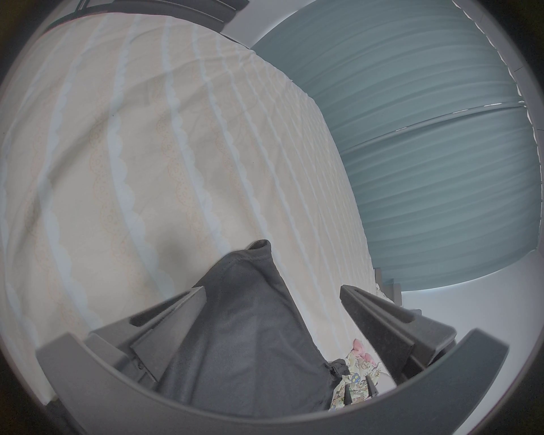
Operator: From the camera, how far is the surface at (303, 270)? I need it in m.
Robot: 0.275 m
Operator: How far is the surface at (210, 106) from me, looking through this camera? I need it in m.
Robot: 0.187 m
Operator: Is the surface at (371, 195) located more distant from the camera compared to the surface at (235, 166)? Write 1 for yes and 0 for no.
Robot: 1
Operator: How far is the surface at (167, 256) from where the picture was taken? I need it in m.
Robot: 0.117 m
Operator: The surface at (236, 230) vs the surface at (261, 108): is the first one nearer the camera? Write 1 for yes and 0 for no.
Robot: 1
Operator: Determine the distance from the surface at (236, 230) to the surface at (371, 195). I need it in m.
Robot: 1.382 m
